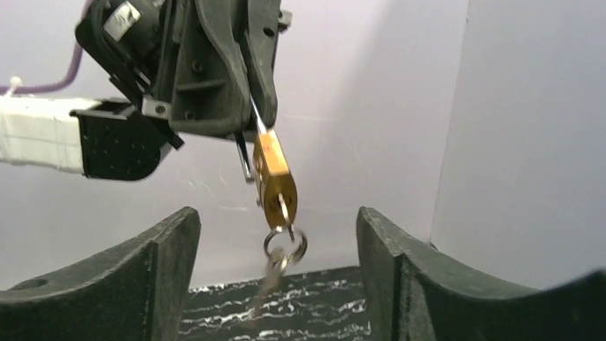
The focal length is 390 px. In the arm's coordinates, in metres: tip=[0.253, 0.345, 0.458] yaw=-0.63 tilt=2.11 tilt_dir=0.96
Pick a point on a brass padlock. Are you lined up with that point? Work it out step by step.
Brass padlock: pixel (275, 183)
Spot straight below the gripper: (275, 214)
Offset right in the image ≈ 0.001 m
Offset up in the image ≈ -0.006 m, after correcting for the viewing angle (in raw pixels, the point is above the landing spot)
Image right, in the arm's axes = (cos(yaw), sin(yaw)) = (cos(-0.63), sin(-0.63)) = (0.808, -0.589)
Image up, in the arm's axes = (-sin(yaw), cos(yaw)) = (0.589, 0.808)
Move = offset right × image right + offset up × image up = 0.001 × (0.808, -0.589) + (-0.006) × (0.589, 0.808) = (-0.003, -0.005) m
Goal = tip + move = (0.253, 0.345) + (-0.003, -0.005) = (0.250, 0.340) m
Length of the move = √((-0.003)² + (-0.005)²) = 0.006 m
Lined up (within 0.02 m)? 0.006 < 0.02, so yes
